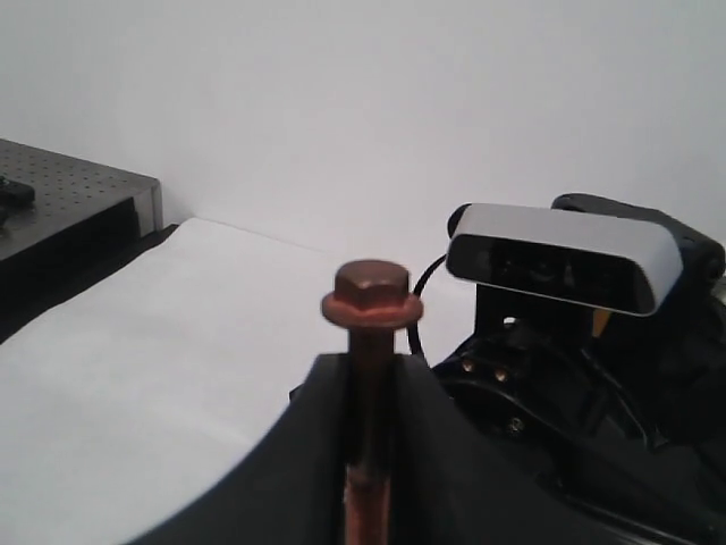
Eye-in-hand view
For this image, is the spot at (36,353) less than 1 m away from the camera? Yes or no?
yes
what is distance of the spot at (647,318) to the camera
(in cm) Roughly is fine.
around 19 cm
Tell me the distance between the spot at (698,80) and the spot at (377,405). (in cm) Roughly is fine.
around 58 cm
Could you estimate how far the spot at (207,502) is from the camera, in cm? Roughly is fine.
around 7 cm
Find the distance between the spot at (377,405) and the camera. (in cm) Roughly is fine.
around 11 cm
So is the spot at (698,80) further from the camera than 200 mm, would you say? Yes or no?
yes
